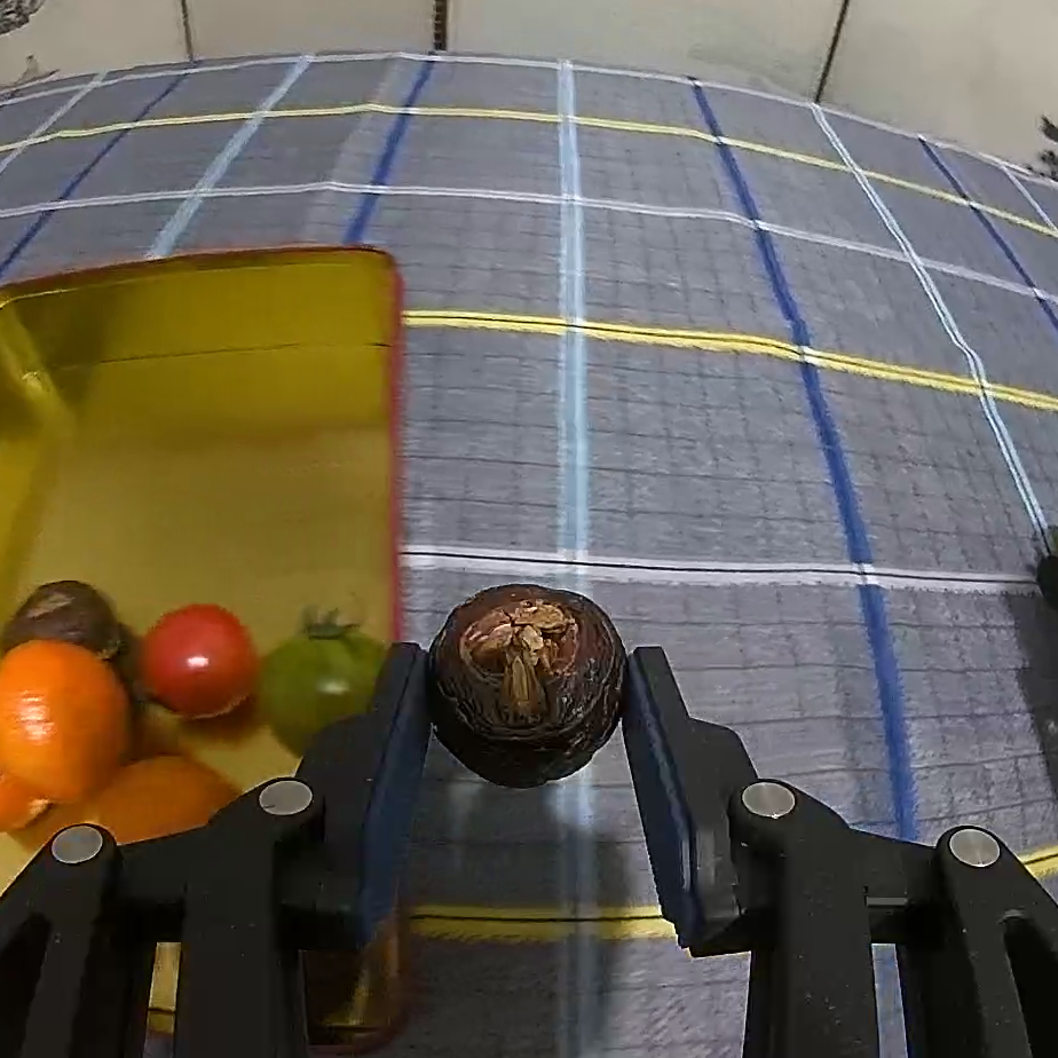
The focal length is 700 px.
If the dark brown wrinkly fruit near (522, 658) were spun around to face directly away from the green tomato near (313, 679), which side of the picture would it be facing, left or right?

Right.

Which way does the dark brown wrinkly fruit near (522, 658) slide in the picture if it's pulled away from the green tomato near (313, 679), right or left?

Right.

